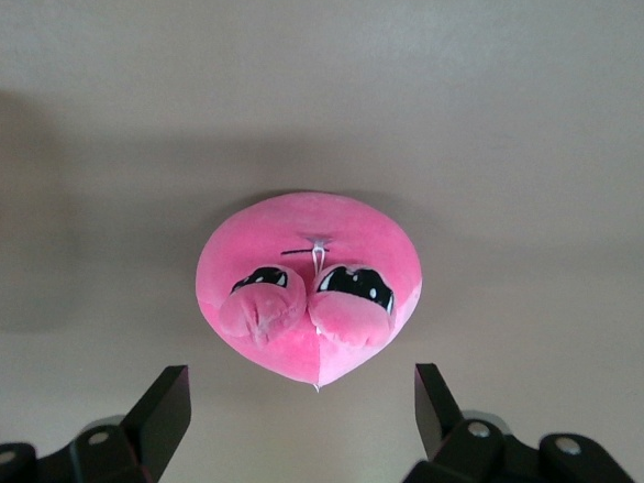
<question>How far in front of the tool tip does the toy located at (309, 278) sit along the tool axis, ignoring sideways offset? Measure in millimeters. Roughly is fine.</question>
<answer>117</answer>
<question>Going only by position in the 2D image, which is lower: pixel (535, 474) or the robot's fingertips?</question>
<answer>pixel (535, 474)</answer>
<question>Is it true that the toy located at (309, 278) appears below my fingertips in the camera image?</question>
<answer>no</answer>
